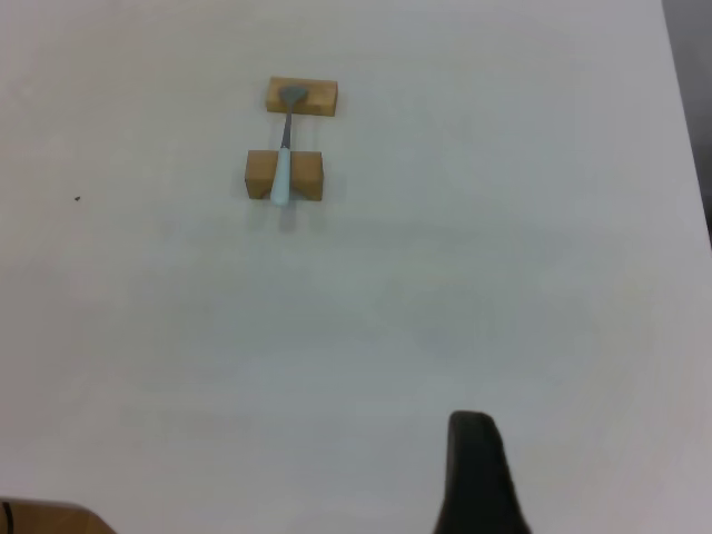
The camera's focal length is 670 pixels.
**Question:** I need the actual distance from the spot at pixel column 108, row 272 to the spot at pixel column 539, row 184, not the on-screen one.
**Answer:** 35.1 cm

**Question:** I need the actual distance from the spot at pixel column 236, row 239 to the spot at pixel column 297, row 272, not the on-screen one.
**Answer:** 5.7 cm

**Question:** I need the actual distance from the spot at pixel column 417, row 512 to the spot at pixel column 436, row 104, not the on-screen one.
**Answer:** 34.7 cm

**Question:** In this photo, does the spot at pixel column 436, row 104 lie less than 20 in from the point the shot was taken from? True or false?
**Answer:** false

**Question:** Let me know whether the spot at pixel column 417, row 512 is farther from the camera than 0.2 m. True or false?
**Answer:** true

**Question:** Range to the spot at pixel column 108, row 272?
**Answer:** 51.8 cm

